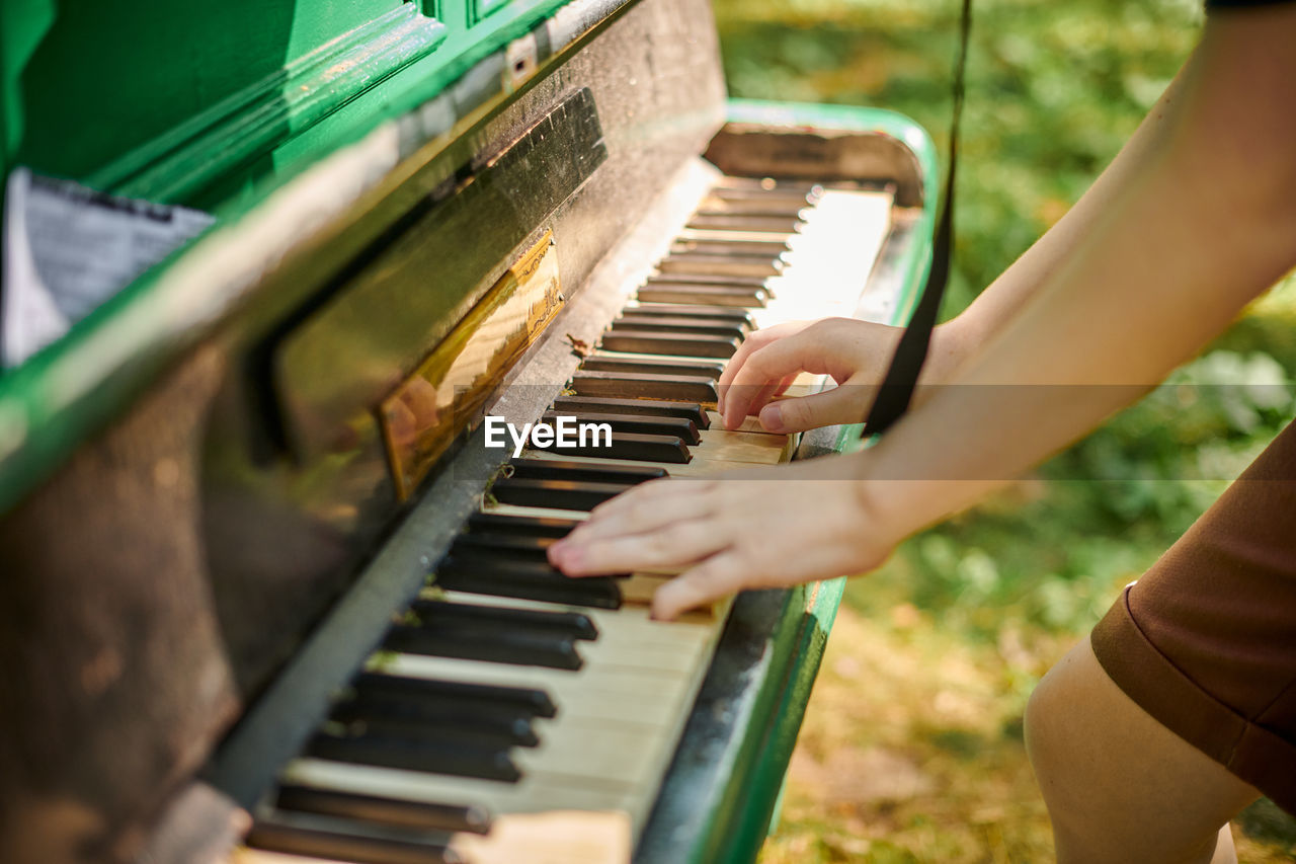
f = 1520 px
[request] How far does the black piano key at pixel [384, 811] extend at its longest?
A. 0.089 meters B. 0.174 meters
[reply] A.
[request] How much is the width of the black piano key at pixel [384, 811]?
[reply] 0.011 meters
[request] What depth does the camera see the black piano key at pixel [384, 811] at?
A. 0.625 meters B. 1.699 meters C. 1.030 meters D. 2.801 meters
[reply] A.
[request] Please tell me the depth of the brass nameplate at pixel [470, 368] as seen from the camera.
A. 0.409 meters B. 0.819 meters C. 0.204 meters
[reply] B.
